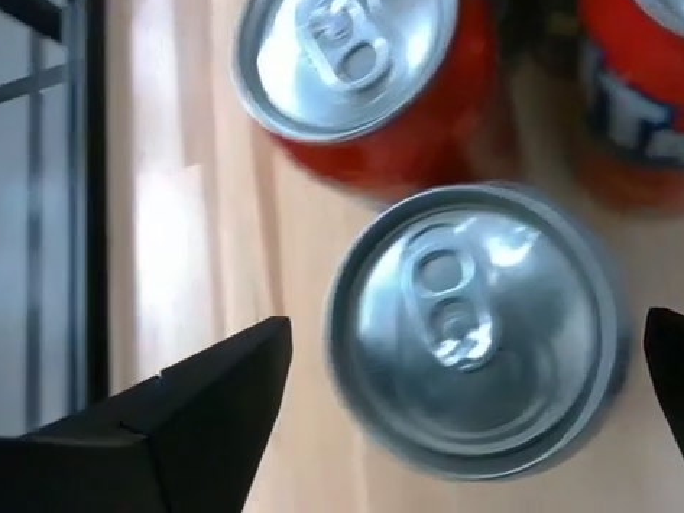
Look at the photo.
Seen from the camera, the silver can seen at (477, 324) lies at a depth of 9 centimeters.
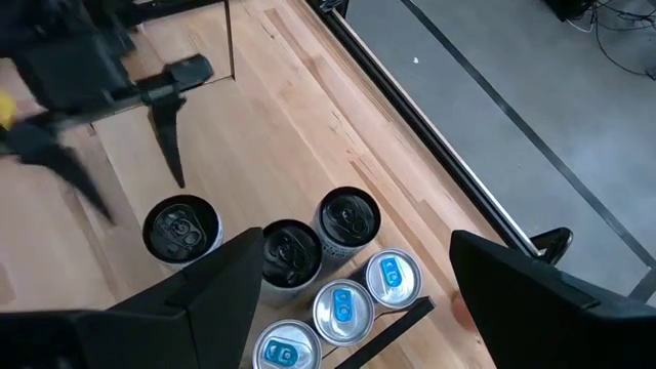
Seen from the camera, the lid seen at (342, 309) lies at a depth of 27 centimeters.
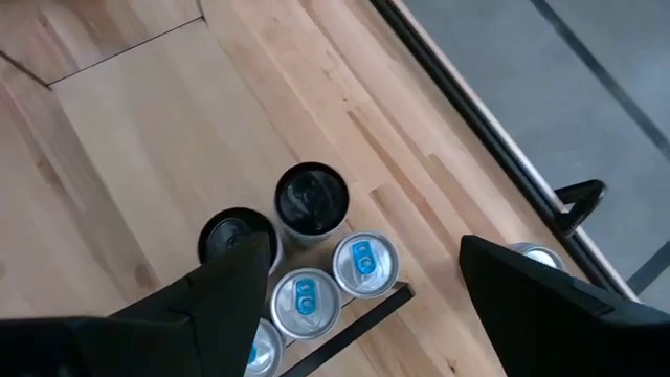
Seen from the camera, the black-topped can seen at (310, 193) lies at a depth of 25 centimeters.
